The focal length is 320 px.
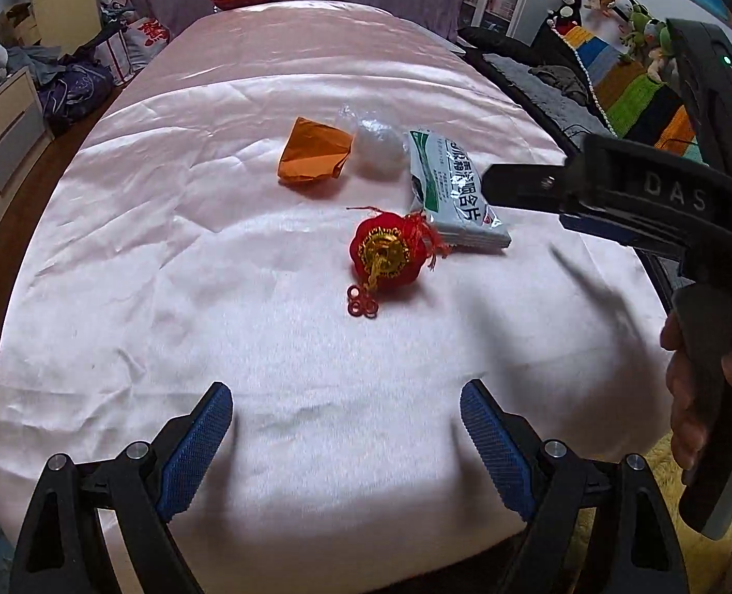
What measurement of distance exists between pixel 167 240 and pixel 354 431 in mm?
146

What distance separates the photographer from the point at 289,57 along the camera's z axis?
1.038 feet

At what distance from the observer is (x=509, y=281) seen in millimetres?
178

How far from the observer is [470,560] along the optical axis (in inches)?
3.96

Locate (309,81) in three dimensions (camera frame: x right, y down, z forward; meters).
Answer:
(-0.056, -0.226, 0.274)

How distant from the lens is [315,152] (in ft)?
0.61

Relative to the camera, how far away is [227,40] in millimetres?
368

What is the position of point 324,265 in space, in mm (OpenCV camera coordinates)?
(-22, -16, 164)

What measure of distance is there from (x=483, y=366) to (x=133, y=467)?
0.15 meters

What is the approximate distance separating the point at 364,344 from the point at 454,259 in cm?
7.5

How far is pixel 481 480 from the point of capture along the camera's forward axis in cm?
11.8

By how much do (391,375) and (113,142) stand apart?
1.019 ft

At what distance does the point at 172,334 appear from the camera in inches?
5.21

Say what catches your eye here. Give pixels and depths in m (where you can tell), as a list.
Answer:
- pink cloth (152, 277): 0.145 m
- clear bag (380, 147)
- orange paper (315, 155): 0.185 m
- red ornament (385, 251): 0.141 m

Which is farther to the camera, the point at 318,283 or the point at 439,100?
the point at 439,100

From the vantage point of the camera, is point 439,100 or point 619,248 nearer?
point 619,248

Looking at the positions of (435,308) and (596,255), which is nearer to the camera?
(435,308)

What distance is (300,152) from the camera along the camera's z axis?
18.4cm
